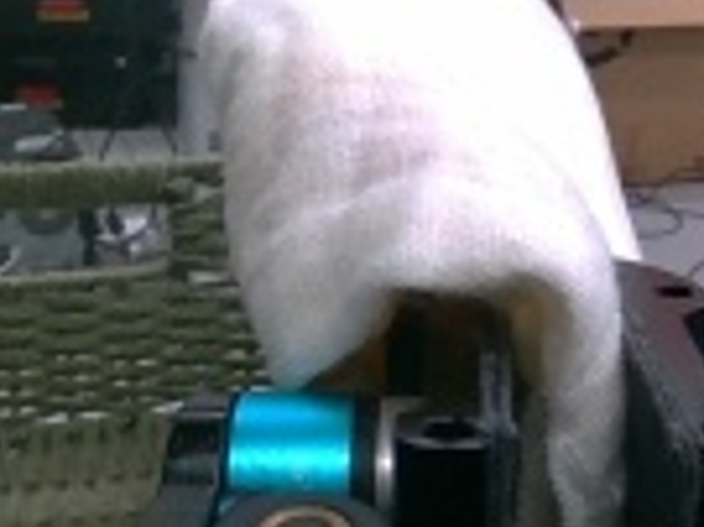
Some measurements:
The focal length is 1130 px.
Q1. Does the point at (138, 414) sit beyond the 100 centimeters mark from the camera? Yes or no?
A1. no

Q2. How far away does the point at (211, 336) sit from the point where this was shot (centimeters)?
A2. Looks like 47.3 centimeters.

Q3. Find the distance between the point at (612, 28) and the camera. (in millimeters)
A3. The depth is 2463 millimeters.

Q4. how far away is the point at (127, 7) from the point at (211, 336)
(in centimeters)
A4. About 241.6 centimeters, straight-line.

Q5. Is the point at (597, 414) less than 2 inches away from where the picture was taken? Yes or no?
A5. no

